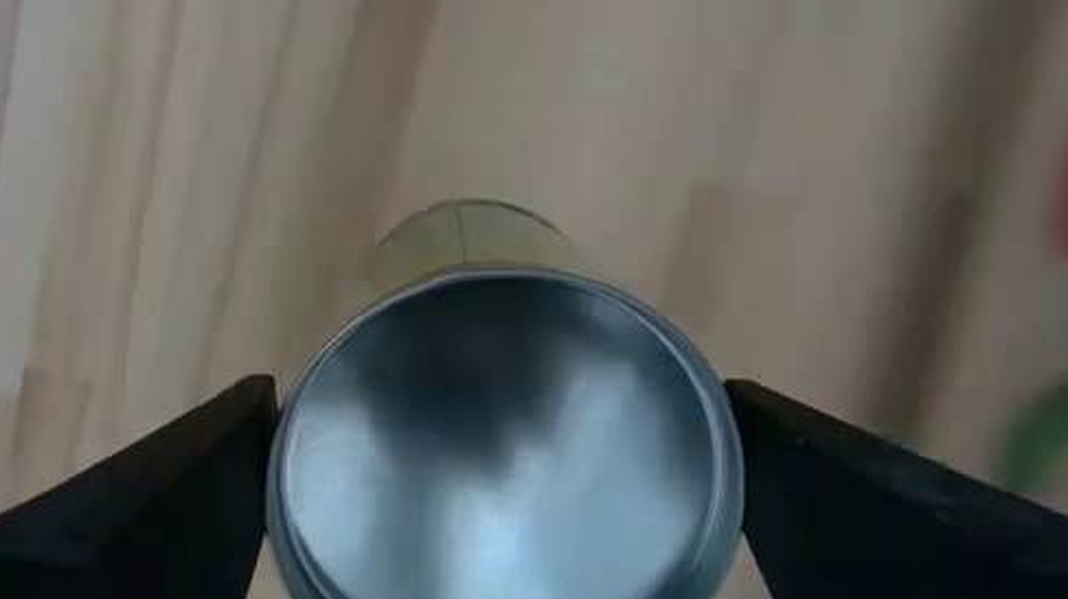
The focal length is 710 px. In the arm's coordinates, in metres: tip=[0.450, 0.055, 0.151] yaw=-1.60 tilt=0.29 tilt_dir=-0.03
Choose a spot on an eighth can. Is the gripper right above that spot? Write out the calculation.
Eighth can: at (501, 470)
Spot straight below the gripper: (515, 420)
Error right in the picture ≈ -0.002 m
Error up in the picture ≈ -0.006 m
Picture right, in the arm's axes = (cos(yaw), sin(yaw)) = (cos(-1.60), sin(-1.60)) = (-0.029, -1.000)
Picture up, in the arm's axes = (-sin(yaw), cos(yaw)) = (1.000, -0.029)
Move = error right × picture right + error up × picture up = -0.002 × (-0.029, -1.000) + (-0.006) × (1.000, -0.029) = (-0.006, 0.002) m
Goal = tip + move = (0.450, 0.055) + (-0.006, 0.002) = (0.444, 0.057) m
Length of the move = √((-0.006)² + 0.002²) = 0.006 m
Lined up (within 0.02 m)? 0.006 < 0.02, so yes
